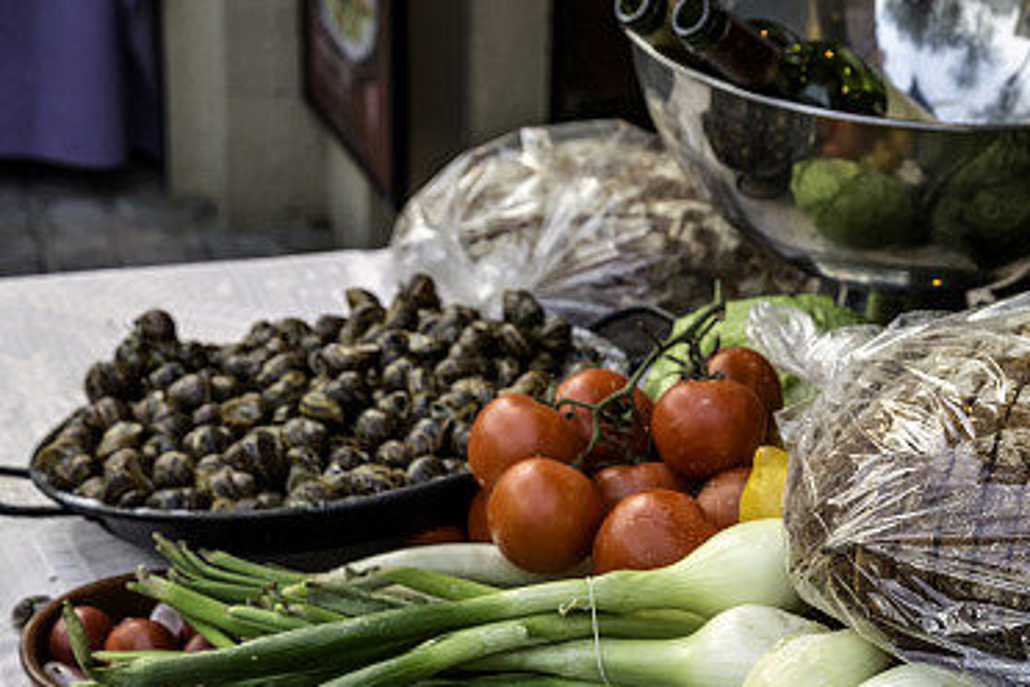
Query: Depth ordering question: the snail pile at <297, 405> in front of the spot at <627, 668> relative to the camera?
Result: no
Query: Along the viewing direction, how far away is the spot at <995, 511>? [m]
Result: 1.13 m
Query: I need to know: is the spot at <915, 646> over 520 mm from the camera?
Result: yes
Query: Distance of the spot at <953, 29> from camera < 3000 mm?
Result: yes
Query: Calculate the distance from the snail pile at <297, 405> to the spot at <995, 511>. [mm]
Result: 457 mm
